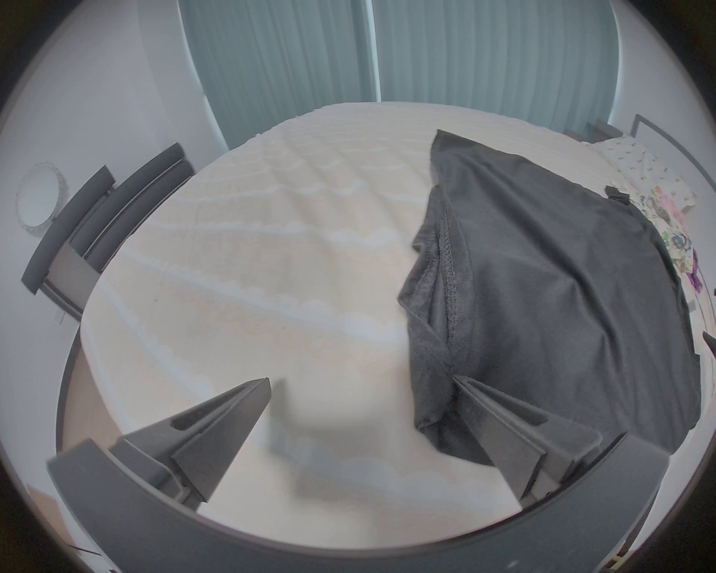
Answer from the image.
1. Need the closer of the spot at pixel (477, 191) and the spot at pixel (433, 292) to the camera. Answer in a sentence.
Of the spot at pixel (477, 191) and the spot at pixel (433, 292), nearest the camera position is the spot at pixel (433, 292).
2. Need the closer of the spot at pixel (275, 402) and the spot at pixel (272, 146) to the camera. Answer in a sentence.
Of the spot at pixel (275, 402) and the spot at pixel (272, 146), nearest the camera position is the spot at pixel (275, 402).
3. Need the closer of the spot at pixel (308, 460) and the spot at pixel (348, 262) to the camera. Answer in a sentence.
Of the spot at pixel (308, 460) and the spot at pixel (348, 262), nearest the camera position is the spot at pixel (308, 460).
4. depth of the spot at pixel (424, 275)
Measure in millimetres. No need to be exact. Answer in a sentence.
From where the picture was taken, the spot at pixel (424, 275) is about 124 millimetres away.
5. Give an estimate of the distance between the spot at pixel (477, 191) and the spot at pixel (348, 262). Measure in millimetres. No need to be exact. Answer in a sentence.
The spot at pixel (348, 262) lies at a distance from the spot at pixel (477, 191) of about 169 millimetres.
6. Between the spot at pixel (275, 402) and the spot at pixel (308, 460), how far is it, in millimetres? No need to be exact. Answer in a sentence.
The straight-line distance between the spot at pixel (308, 460) and the spot at pixel (275, 402) is 37 millimetres.
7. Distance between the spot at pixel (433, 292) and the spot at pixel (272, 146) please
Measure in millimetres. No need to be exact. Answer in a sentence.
From the spot at pixel (433, 292) to the spot at pixel (272, 146) it is 514 millimetres.
